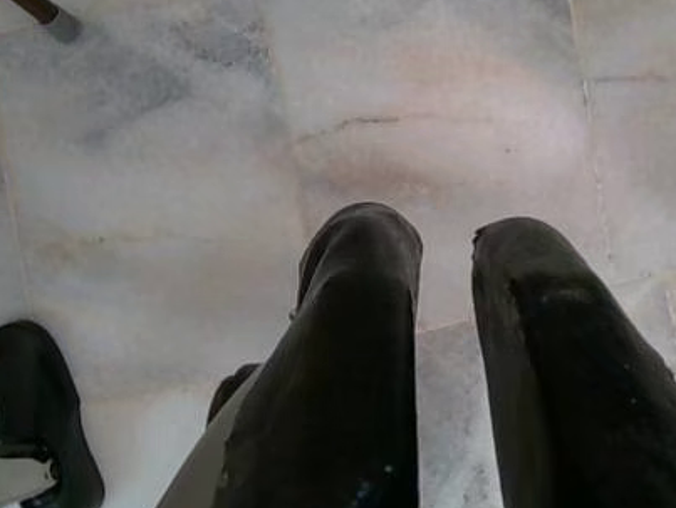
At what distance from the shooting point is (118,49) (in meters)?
0.65

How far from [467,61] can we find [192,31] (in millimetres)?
262

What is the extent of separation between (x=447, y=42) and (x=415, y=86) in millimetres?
51

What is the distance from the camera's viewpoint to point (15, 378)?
643 millimetres

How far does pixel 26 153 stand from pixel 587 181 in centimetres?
53.4

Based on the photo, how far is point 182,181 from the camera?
0.65 m

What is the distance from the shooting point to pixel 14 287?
0.68 m

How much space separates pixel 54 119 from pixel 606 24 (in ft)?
1.74

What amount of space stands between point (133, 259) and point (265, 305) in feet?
0.44

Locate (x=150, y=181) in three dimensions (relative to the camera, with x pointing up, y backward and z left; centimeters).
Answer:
(7.0, -65.1, 17.6)

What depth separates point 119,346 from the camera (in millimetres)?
669

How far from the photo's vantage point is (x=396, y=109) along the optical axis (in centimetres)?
62.2

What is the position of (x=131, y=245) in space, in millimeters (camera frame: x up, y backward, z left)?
(10, -658, 194)

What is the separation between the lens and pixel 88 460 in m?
0.66

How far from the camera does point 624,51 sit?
1.944ft

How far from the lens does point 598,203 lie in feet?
2.00

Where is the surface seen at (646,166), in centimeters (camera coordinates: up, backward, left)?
(8.2, -60.1, -28.9)

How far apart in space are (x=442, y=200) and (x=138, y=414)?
13.89 inches
